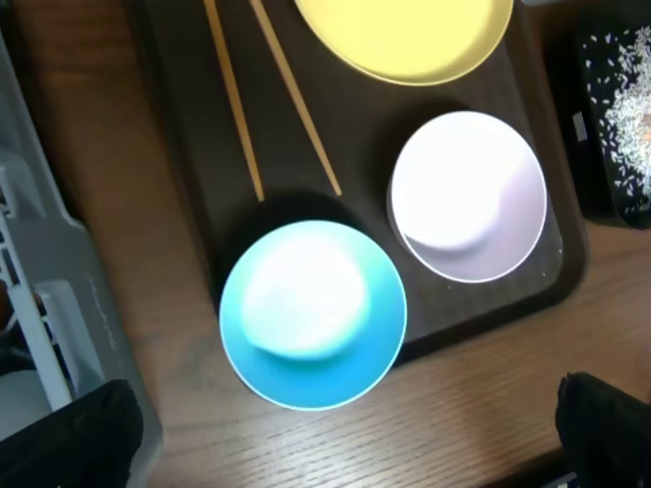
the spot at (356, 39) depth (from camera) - 337 mm.
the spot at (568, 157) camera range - 372 mm.
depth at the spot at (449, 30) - 352 mm.
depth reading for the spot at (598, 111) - 380 mm.
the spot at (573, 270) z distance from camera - 365 mm.
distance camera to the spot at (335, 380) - 301 mm.
